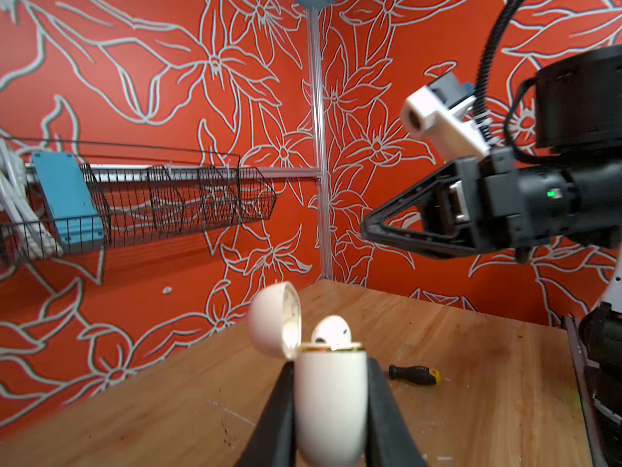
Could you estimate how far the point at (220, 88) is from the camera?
Approx. 0.705 metres.
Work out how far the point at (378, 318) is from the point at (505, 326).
Approx. 0.297 metres.
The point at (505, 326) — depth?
Approx. 0.597 metres.
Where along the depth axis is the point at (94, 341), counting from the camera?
Approx. 0.556 metres.
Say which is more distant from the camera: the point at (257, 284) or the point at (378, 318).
The point at (257, 284).
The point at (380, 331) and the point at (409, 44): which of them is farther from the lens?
The point at (409, 44).
